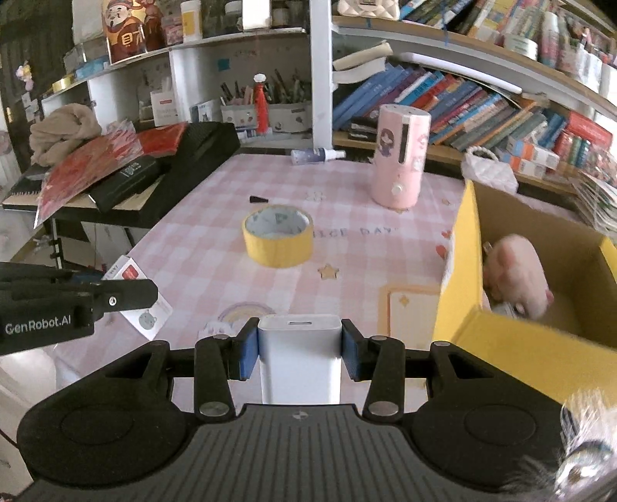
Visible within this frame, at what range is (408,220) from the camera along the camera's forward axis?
1.429 ft

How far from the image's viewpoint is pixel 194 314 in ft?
0.991

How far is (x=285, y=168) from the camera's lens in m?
0.590

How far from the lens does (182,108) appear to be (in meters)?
0.705

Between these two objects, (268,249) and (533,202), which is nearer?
(268,249)

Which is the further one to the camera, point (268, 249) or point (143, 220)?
point (143, 220)

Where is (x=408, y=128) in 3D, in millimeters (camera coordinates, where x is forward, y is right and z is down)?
(365, 158, -184)

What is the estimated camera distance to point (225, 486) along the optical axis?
1.41 inches

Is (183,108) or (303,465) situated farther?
(183,108)

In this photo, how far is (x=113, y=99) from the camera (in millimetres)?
792

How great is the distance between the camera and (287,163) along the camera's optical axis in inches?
23.94

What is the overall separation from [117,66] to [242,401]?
3.155 feet

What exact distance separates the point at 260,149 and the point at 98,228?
91.3 centimetres

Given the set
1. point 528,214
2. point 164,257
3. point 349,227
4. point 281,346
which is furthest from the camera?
point 349,227

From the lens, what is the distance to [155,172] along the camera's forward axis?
521mm

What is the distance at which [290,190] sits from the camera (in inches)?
20.10

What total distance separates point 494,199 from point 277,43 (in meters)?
0.786

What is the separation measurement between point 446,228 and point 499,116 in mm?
399

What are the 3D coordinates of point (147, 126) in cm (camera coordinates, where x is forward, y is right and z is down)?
(79.6, -50.7, -43.7)

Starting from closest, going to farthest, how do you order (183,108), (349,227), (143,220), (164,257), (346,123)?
(164,257), (349,227), (143,220), (346,123), (183,108)

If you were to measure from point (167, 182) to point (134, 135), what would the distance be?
0.291 meters

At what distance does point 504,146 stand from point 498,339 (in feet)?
2.090

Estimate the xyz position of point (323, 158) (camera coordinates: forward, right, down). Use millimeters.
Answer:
(596, 54, -212)
